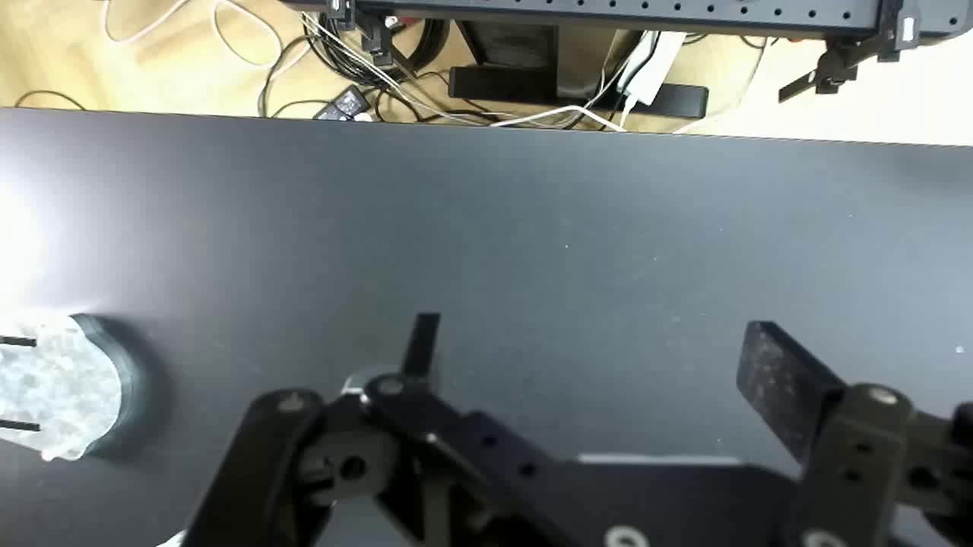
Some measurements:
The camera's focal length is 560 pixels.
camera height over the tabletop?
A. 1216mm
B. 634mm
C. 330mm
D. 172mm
B.

